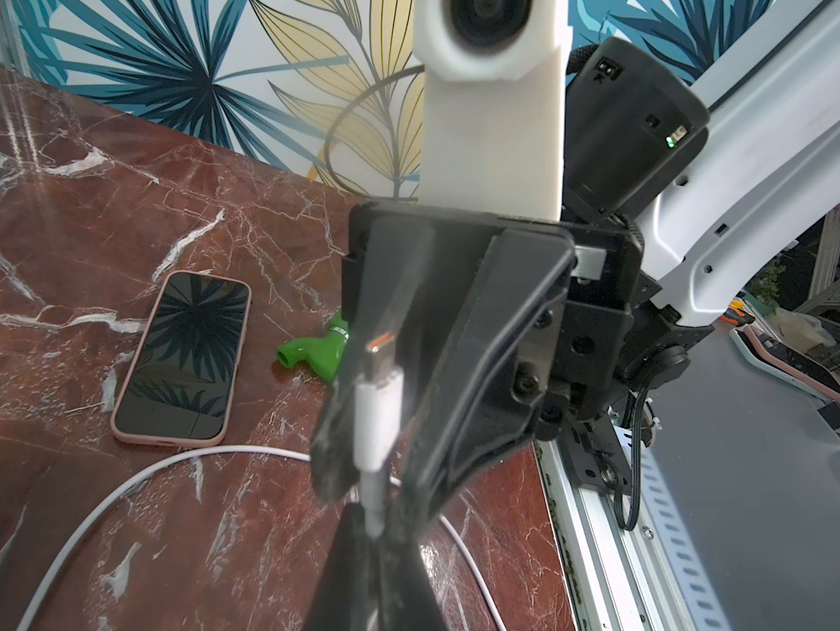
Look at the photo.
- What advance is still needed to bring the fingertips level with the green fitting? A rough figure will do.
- 22 centimeters
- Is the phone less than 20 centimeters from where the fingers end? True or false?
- False
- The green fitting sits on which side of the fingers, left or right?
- Left
